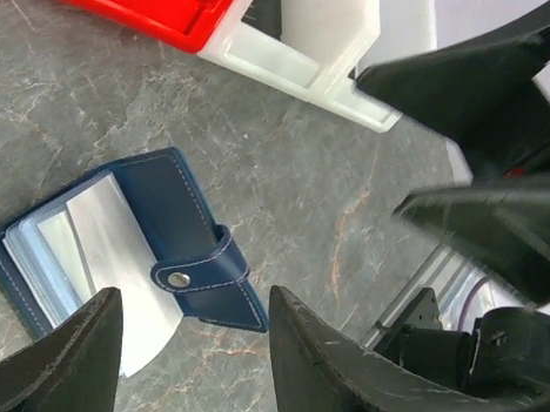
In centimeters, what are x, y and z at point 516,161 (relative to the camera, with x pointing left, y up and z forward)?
(-11.9, 2.2, 27.6)

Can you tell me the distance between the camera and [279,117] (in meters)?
0.414

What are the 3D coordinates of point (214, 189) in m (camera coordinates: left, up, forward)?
(0.042, 0.011, 0.347)

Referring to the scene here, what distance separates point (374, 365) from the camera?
0.090 m

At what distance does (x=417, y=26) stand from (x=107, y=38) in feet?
0.977

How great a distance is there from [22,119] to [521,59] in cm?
25.0

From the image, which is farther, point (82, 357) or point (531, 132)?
point (531, 132)

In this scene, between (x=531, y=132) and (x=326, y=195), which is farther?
(x=326, y=195)

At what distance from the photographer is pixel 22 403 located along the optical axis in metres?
0.066

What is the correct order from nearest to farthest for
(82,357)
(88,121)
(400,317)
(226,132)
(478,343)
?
(82,357), (88,121), (226,132), (478,343), (400,317)

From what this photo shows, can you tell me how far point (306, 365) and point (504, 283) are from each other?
0.551 feet

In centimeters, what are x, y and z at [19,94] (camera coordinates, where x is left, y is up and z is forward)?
(12.7, 5.6, 24.1)

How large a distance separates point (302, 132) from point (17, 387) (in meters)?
0.382

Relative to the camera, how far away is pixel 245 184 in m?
0.374

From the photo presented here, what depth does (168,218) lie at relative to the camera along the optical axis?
0.255 meters

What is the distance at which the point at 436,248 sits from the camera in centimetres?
65.0

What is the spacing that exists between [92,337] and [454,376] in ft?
1.434

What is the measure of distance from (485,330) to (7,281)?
0.401m

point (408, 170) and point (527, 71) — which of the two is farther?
point (408, 170)

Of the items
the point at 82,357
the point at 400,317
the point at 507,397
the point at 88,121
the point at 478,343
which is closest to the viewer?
the point at 82,357

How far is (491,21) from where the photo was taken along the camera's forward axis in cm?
66.1

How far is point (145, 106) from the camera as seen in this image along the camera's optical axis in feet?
1.003

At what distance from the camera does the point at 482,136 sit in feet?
0.978
